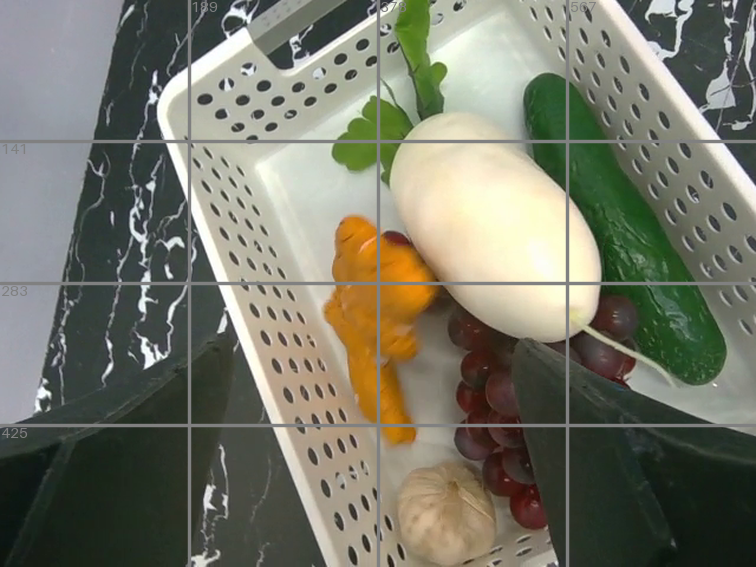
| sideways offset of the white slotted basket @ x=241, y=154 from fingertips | 8 cm left. |
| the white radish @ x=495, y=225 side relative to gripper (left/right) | Right. |
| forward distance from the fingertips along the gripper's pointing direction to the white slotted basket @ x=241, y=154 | 19 cm. |
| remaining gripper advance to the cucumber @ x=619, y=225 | 9 cm. |
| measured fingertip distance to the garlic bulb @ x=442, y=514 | 12 cm. |
